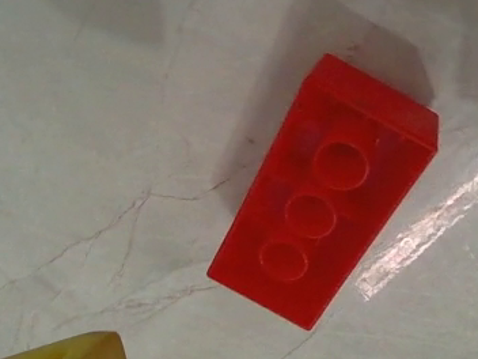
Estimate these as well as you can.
**How long is the red lego, as best you can tell?**
6.6 centimetres, roughly.

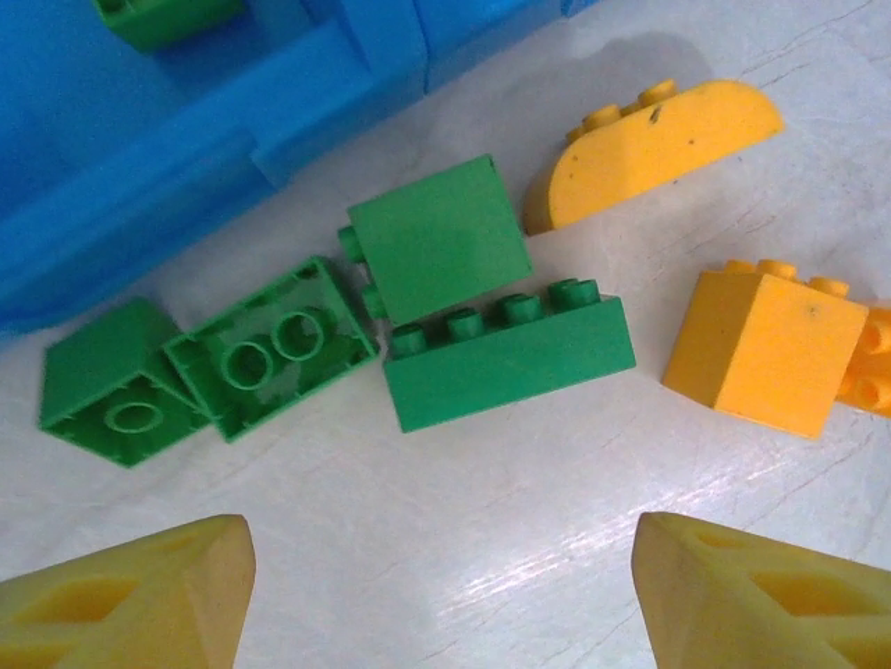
**How long is the green lego at column 515, row 354, as best you can tell?**
6.3 centimetres, roughly.

